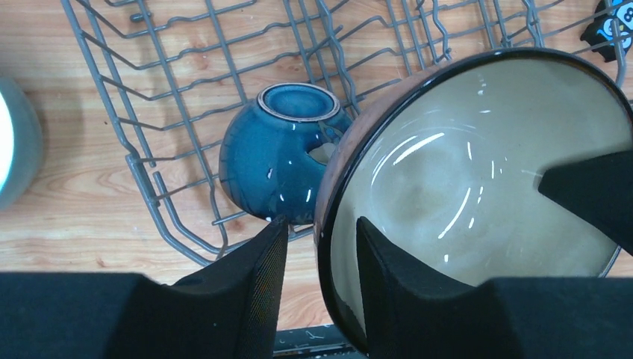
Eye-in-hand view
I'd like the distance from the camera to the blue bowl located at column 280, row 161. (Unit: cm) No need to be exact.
21 centimetres from the camera.

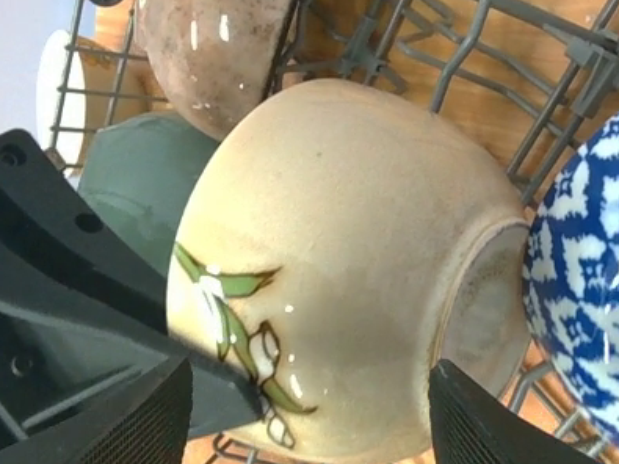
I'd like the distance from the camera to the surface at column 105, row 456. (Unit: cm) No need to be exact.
9 centimetres from the camera.

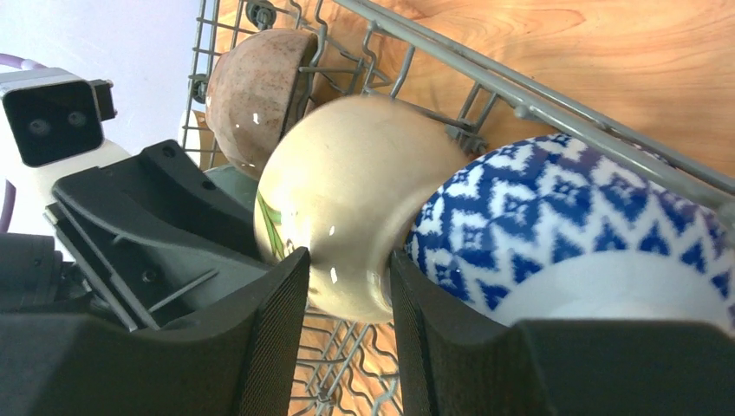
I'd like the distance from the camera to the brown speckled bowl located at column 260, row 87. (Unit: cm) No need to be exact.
25 centimetres from the camera.

